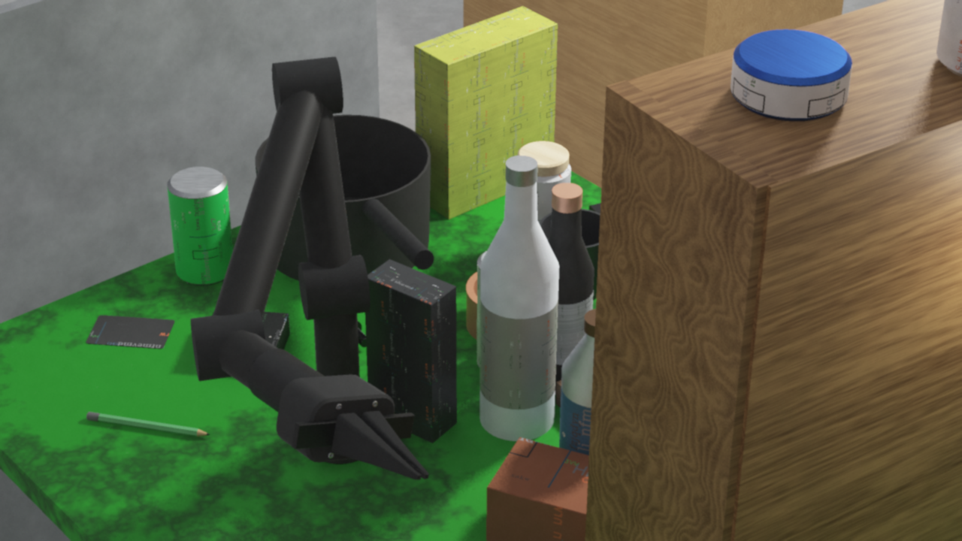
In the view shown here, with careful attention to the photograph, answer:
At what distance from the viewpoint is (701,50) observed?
347.8cm

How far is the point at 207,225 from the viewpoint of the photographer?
6.737ft

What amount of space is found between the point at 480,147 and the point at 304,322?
0.32 m

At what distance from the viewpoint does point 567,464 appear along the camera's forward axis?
173.5 cm

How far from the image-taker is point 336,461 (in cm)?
183.0

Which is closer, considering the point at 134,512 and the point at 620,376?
the point at 620,376

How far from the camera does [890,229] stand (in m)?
1.34

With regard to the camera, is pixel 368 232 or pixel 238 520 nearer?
pixel 238 520

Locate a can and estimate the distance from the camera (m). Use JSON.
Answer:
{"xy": [791, 75], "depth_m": 1.308}

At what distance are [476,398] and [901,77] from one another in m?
0.69

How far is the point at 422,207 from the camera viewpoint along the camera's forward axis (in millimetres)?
2107

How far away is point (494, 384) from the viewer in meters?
1.84

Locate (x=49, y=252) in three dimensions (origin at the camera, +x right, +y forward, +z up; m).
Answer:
(-0.548, 2.360, 0.022)

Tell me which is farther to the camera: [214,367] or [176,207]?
[176,207]

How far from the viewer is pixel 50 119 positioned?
2.27 metres

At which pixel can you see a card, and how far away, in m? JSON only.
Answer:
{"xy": [130, 331], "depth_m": 2.023}

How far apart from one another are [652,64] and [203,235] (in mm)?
1707

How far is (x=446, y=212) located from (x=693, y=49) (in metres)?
1.39

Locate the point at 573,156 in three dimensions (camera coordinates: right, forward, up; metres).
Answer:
(0.195, 3.899, 0.239)
